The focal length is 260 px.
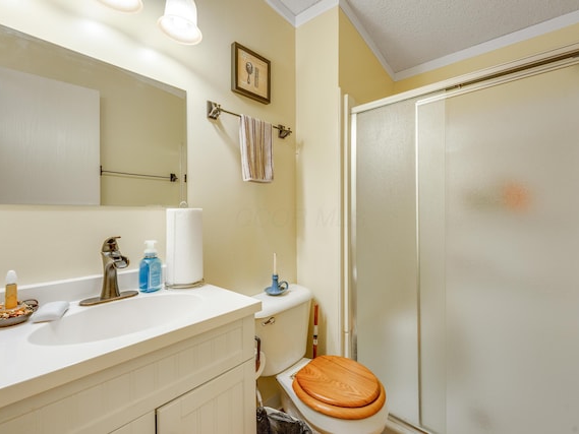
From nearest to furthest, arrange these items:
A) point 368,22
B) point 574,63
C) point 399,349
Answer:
point 574,63, point 399,349, point 368,22

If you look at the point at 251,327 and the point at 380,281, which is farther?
the point at 380,281

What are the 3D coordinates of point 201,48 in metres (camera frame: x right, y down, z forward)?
(-0.39, -0.76, 1.19)

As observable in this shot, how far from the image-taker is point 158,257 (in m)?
1.02

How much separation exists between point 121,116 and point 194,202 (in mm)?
406

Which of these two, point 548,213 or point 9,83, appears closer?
point 9,83

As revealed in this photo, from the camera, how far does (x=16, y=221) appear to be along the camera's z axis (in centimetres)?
78

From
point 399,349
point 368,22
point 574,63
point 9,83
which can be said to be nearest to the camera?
point 9,83

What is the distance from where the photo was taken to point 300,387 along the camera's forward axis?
1.07m

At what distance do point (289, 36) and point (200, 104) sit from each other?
2.83 feet

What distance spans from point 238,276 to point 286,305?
28 cm

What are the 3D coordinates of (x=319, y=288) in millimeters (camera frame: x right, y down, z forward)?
(181, 423, 1536)

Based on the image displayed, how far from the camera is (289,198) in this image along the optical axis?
160 cm

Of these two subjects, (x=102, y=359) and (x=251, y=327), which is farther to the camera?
(x=251, y=327)

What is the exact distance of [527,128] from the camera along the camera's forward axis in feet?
3.31

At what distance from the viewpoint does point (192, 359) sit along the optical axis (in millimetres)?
677

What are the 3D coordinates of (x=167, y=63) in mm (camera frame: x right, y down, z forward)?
(-493, -626, 1077)

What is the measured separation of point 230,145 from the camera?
129 centimetres

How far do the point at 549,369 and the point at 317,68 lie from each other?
1823mm

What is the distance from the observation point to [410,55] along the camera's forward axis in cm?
196

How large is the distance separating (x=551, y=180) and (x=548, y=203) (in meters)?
0.09

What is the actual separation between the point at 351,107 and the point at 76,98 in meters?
1.25

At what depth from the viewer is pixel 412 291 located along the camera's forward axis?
131cm
